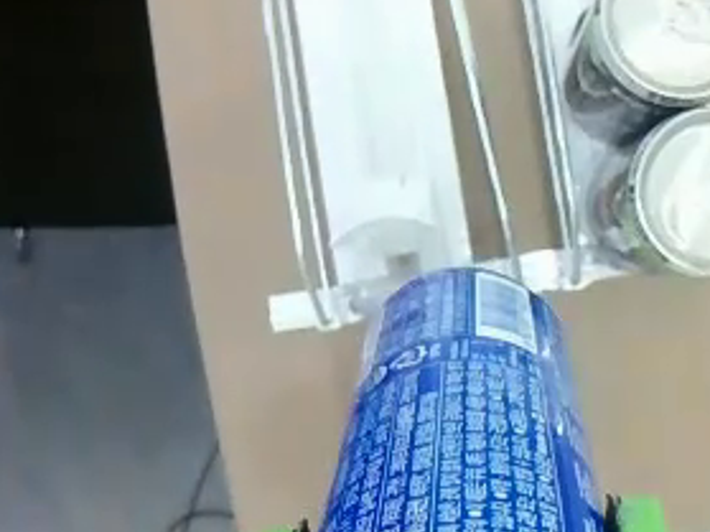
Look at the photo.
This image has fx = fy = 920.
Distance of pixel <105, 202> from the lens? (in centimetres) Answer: 98.0
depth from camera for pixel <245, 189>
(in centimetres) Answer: 44.8
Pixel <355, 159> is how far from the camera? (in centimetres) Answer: 43.6
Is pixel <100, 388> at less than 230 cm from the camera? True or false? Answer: true
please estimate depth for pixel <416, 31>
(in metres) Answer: 0.431
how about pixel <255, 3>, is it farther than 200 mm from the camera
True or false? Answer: true
